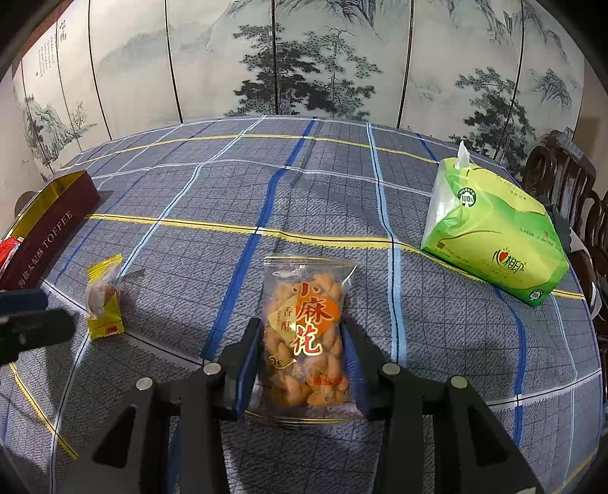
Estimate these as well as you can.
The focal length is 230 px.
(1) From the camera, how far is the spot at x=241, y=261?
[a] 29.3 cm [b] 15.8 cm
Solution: b
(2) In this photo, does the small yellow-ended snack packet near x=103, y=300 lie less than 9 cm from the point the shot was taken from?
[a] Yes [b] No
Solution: b
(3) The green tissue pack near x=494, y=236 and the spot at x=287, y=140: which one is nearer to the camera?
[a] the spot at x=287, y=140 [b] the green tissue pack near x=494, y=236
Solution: b
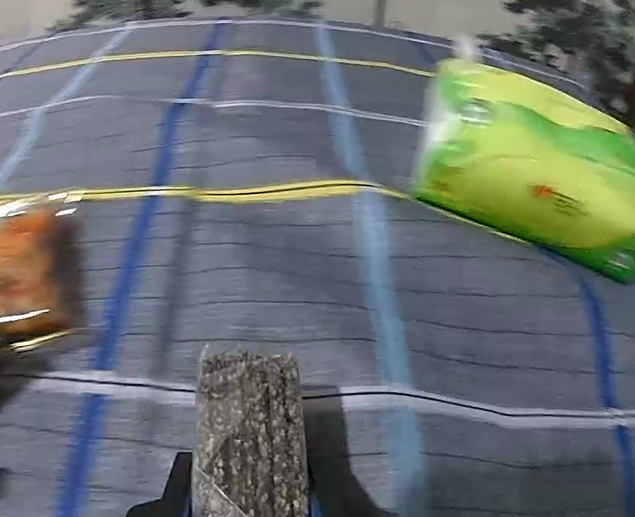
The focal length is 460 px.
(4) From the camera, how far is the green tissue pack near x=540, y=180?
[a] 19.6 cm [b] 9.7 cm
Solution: a
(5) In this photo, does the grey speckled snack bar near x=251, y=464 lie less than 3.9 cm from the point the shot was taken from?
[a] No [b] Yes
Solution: a
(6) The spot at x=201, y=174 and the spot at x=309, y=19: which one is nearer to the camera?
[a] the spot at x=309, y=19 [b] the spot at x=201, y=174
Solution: b
